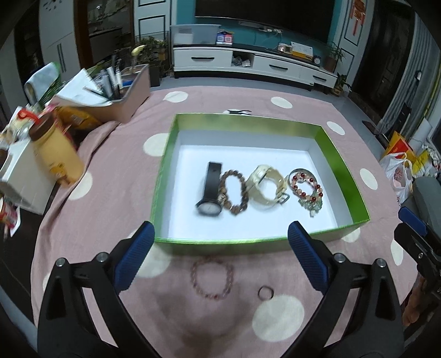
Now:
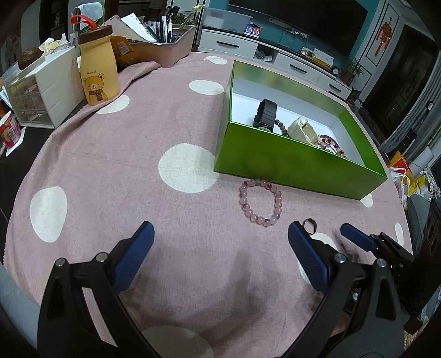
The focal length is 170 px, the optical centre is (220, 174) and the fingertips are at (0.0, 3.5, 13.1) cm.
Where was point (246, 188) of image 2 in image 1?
[195, 269]
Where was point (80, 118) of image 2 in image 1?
[57, 208]
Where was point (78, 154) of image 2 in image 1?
[64, 243]
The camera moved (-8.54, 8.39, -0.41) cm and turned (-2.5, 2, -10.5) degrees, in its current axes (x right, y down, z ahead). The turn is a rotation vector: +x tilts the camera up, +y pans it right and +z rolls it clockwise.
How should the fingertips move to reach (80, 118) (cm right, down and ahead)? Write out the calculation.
Same point in image 1: (57, 208)
Lens distortion: too large to triangulate
Depth ≈ 18.4 cm
Right of the camera ≈ -21.6 cm
Down from the camera ≈ -8.6 cm
Offset = (right, down, depth) − fingertips = (-21.6, -8.6, 18.4) − (0.0, 3.5, 13.1) = (-21.6, -12.1, 5.3) cm
If I closed now, would that point be between the fingertips? no
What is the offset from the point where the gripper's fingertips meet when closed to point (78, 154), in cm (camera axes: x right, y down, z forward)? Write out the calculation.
Same point in image 1: (64, 243)
Lens distortion: too large to triangulate
Depth ≈ 16.3 cm
Right of the camera ≈ -18.6 cm
Down from the camera ≈ -2.7 cm
Offset = (right, down, depth) − fingertips = (-18.6, -2.7, 16.3) − (0.0, 3.5, 13.1) = (-18.6, -6.2, 3.2) cm
If I closed now, would that point be between the fingertips? no
